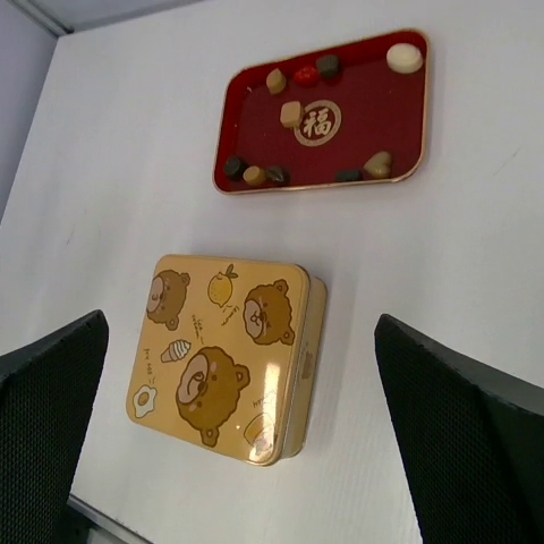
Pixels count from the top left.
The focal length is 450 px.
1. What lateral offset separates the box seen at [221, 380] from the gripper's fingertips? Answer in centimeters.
2.2 centimeters to the left, roughly.
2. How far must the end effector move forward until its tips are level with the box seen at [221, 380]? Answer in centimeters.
10.6 centimeters along the approach axis.
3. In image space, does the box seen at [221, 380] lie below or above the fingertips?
The box seen at [221, 380] appears below the fingertips in the photo.
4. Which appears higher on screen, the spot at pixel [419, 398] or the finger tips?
The finger tips are higher in the picture.
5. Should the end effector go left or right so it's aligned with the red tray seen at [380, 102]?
Hmm, right.
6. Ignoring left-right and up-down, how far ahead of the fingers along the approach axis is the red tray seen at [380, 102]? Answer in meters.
Close to 0.349 meters.
